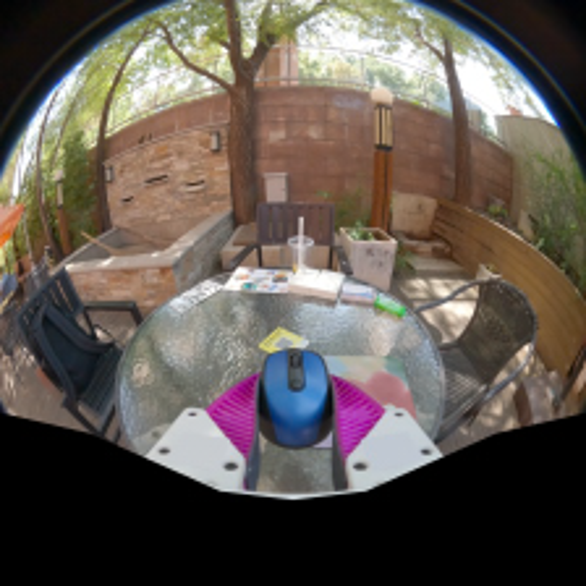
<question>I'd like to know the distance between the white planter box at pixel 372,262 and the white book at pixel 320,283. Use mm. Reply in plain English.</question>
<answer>Estimated: 1338 mm.</answer>
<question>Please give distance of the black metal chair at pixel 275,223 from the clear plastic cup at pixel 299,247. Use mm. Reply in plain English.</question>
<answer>They're about 696 mm apart.</answer>
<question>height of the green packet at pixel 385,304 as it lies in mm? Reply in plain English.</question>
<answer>It stands 17 mm high.</answer>
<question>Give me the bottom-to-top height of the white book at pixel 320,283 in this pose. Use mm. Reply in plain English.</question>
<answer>I'd say 28 mm.</answer>
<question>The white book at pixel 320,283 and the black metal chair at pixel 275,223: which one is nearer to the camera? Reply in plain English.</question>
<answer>The white book sits closer.</answer>
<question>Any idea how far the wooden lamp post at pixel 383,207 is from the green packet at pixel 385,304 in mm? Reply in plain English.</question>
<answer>Roughly 1889 mm.</answer>
